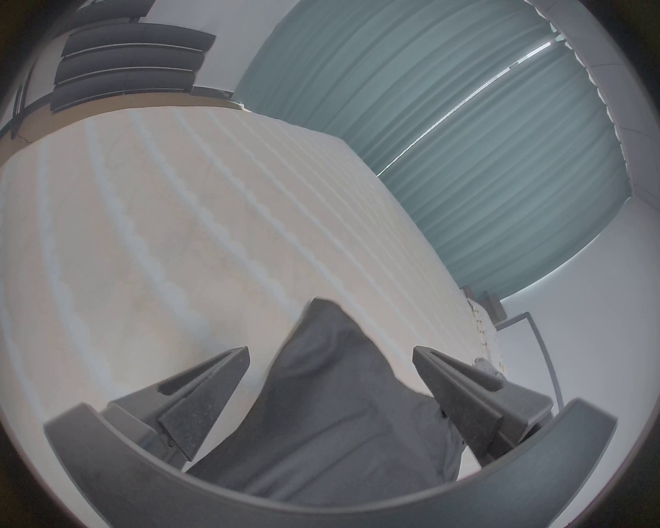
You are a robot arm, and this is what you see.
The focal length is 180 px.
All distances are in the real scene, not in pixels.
A straight line from the spot at <485, 203> to the spot at <230, 327> would be 1.633 m long.
Measured from the camera, the spot at <418, 151> is 1.055 m away.
The 3D distance between the spot at <323, 405> and the spot at <293, 137> comes to 0.601 m.
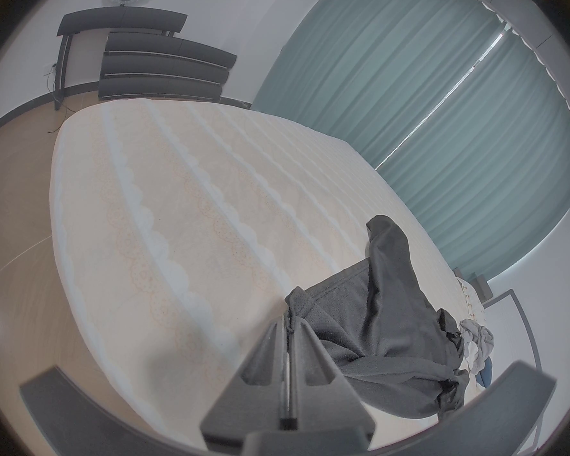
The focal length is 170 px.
A straight line from the spot at <153, 209> to the spot at <242, 125> would be 0.286 m long.
Measured from the camera, the spot at <153, 209> is 0.121 m away.
The 3D distance between the spot at <289, 250> and the spot at <339, 116> comes to 1.679 m.
